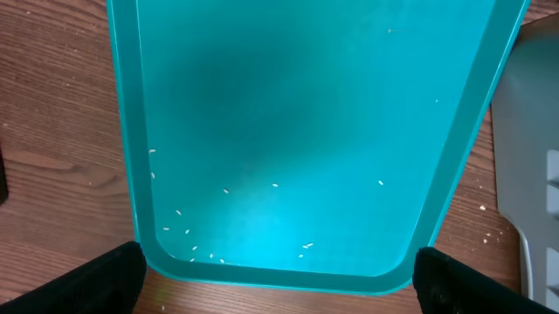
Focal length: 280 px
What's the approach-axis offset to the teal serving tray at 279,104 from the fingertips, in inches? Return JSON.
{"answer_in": 6.7}
